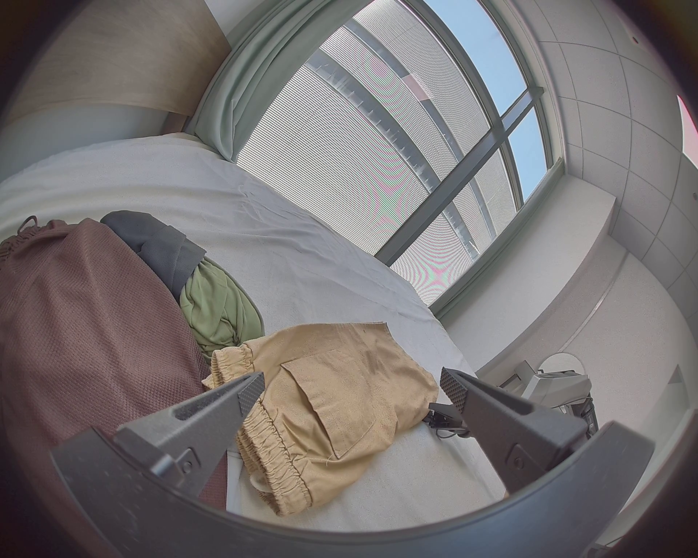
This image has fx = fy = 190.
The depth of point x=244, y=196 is 54.8 cm.
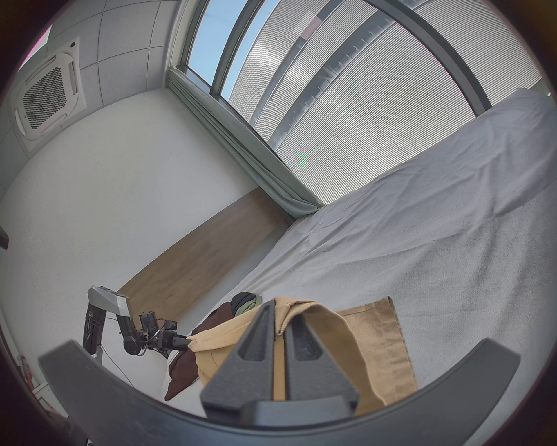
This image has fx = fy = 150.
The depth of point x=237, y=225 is 115.5 cm.
